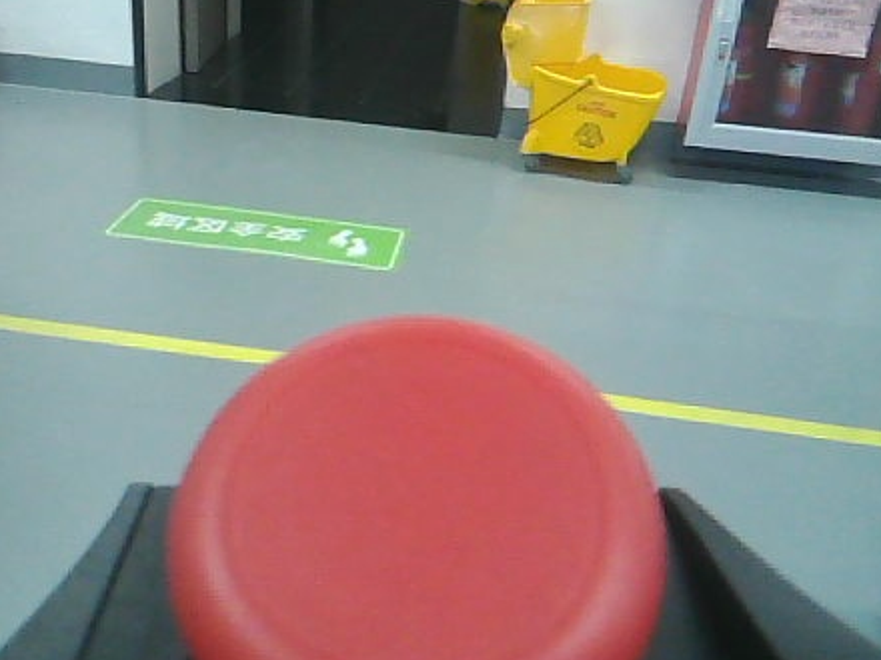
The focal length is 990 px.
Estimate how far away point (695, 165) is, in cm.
351.3
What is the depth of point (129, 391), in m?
2.00
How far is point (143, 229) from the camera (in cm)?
272.5
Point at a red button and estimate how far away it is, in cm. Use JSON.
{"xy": [417, 523], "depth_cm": 8.3}
